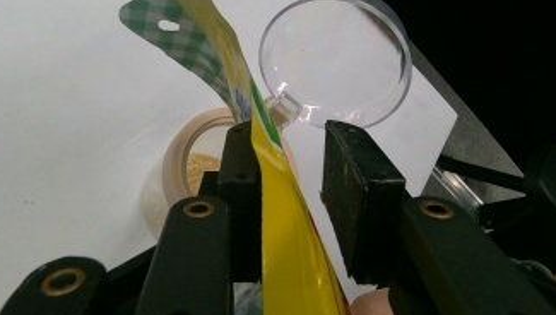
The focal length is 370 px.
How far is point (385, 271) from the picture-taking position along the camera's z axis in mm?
88

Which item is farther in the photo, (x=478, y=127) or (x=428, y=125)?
(x=478, y=127)

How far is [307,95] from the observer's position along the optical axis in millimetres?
217

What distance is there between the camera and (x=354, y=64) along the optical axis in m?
0.196

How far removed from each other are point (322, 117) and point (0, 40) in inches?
9.24

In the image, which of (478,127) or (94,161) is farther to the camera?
(478,127)

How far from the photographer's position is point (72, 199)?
0.810 ft

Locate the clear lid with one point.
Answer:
(334, 59)

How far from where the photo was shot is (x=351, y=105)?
8.20 inches

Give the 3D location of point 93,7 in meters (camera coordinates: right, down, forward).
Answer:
(-0.151, -0.123, 0.291)

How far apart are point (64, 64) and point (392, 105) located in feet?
0.774

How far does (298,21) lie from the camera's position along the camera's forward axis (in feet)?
0.608

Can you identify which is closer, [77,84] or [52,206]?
[52,206]

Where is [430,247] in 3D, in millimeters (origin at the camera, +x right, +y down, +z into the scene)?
(26, 16, 67)

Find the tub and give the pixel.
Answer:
(189, 168)

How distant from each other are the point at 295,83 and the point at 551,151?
1.025 ft

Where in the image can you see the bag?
(279, 225)

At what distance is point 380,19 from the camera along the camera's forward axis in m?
0.172

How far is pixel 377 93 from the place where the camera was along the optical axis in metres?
0.199

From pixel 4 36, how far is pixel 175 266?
28.5cm
